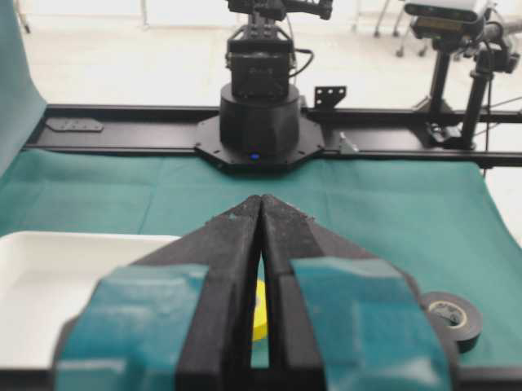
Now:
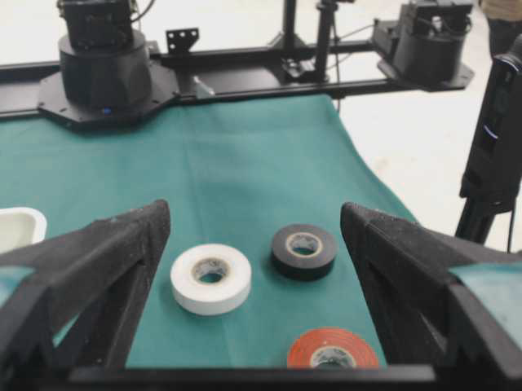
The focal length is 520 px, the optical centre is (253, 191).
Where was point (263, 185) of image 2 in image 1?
[404, 247]
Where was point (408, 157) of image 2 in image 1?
out of view
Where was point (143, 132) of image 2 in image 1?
[287, 180]
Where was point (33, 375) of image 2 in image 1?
on the gripper
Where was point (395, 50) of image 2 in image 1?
out of view
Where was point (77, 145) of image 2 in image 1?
[225, 185]
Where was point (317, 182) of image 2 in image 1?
[461, 252]
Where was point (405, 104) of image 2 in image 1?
out of view
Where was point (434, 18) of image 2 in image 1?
out of view
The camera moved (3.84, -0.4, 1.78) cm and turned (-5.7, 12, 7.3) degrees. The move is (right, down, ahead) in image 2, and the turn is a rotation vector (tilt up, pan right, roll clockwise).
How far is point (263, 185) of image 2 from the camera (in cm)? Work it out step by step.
Match in image 1: (404, 247)
Lens distortion: small
With the camera's turn undone = (404, 247) rotated by (5.7, -12, -7.3) degrees = (293, 182)
Shift in x = 293 - 263 = 30 px
Pixels from centre = 293 - 253 = 40 px
Depth = (focal length * move right - pixels from centre * move ahead) / shift = (520 * 3.84 - 40 * 1.78) / 30 = (1996.8 - 71.2) / 30 = 1925.6 / 30 = 64.2 cm
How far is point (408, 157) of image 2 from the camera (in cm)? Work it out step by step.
Match in image 1: out of view, so can't triangulate
Estimated depth ~ 214.1 cm
